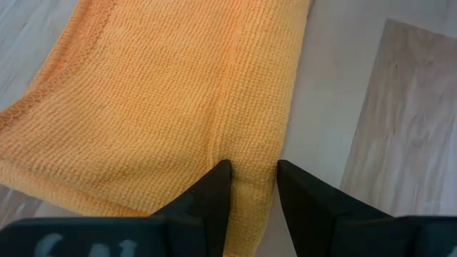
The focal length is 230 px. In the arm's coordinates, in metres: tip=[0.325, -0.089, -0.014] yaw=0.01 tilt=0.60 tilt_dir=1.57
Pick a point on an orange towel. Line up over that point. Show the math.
Orange towel: pixel (156, 99)
Going straight down, the gripper lands at: (251, 171)
Offset right in the image ≈ -0.048 m
Offset up in the image ≈ 0.035 m
Image right, in the arm's axes = (cos(yaw), sin(yaw)) = (cos(0.01), sin(0.01)) = (1.000, 0.010)
Image up, in the arm's axes = (-sin(yaw), cos(yaw)) = (-0.010, 1.000)
Move = offset right · image right + offset up · image up = -0.048 · (1.000, 0.010) + 0.035 · (-0.010, 1.000) = (-0.048, 0.035) m
Target = tip + move = (0.325, -0.089) + (-0.048, 0.035) = (0.277, -0.054) m
Distance to move = √((-0.048)² + 0.035²) = 0.059 m
Already lined up (within 0.02 m)? 0.059 ≥ 0.02, so no
